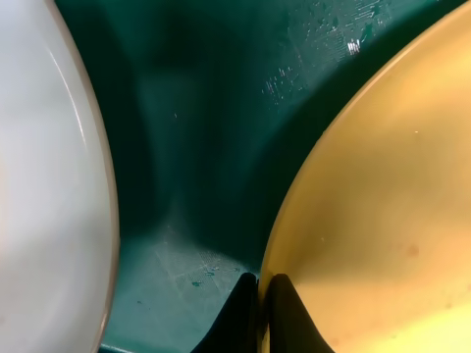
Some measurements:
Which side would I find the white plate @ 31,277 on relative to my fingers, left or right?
From what I can see, left.
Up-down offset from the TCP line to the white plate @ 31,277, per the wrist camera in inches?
Moving 0.3 inches up aligns it.
